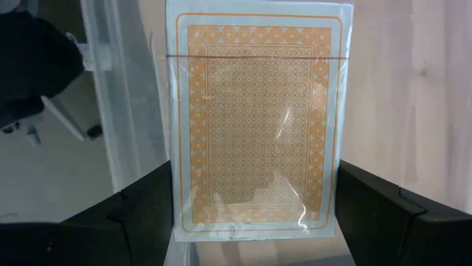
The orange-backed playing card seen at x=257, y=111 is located 3 centimetres from the end effector's fingertips.
